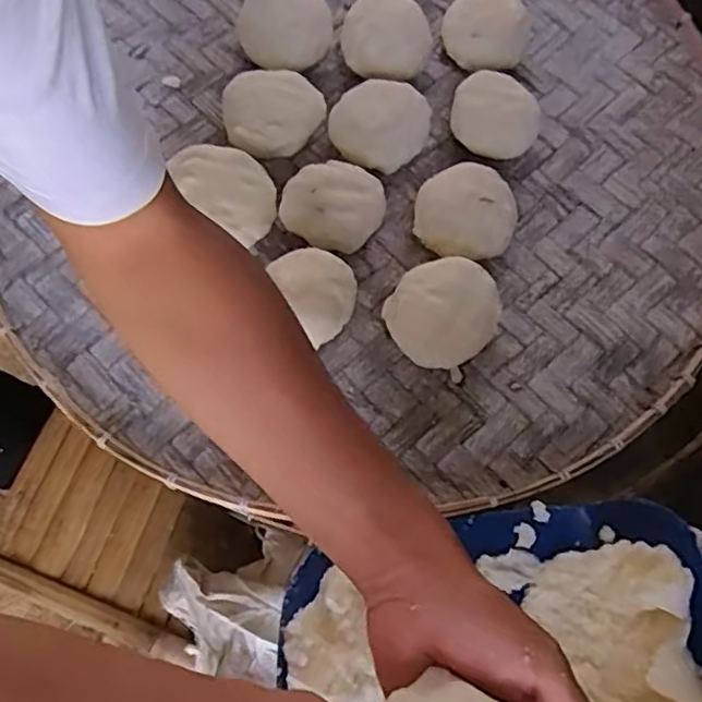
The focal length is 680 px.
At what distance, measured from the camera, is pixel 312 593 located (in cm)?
48.4

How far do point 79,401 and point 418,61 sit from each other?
0.430 metres

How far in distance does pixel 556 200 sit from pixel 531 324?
13.4cm

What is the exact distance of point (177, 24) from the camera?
26.84 inches

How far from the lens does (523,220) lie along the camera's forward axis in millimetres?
637

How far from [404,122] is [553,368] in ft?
0.837

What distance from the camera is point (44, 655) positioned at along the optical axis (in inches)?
13.28

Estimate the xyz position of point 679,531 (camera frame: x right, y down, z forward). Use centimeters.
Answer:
(24.2, 13.3, 50.2)

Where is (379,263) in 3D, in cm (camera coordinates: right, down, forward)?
(2.6, -7.8, 60.8)

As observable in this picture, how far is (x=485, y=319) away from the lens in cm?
55.6

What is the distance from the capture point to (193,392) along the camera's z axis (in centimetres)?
37.2

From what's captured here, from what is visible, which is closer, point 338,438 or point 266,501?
point 338,438

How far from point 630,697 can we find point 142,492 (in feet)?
1.765

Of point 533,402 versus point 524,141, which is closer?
point 533,402

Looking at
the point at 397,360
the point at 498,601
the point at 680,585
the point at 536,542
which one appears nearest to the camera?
the point at 498,601

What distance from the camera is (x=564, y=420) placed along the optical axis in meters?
0.575

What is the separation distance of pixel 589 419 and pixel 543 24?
1.358 ft

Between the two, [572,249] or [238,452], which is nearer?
[238,452]

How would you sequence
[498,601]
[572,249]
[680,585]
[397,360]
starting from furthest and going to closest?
[572,249] → [397,360] → [680,585] → [498,601]

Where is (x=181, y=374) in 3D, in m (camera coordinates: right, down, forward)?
(-0.092, 0.013, 0.371)

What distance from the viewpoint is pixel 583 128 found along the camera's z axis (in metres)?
0.675

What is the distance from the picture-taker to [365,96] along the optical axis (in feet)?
2.052

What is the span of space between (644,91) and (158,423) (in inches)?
22.44
